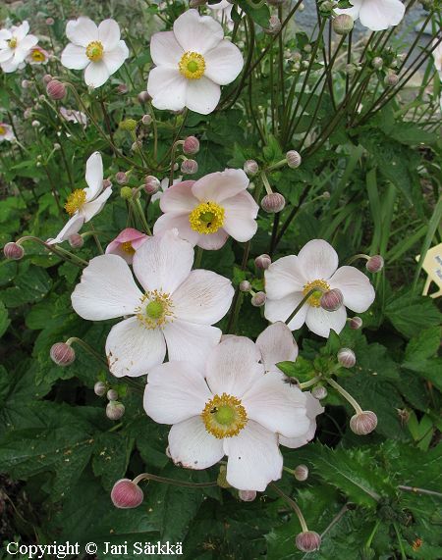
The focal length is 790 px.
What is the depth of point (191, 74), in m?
0.455
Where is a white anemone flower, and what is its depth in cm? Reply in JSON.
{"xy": [227, 413], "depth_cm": 35.7}
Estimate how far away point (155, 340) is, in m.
0.377
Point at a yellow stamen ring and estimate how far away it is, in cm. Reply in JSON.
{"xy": [224, 416], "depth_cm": 35.7}
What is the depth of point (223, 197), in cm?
40.2
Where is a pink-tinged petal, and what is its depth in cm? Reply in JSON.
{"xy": [106, 289], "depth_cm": 37.3}
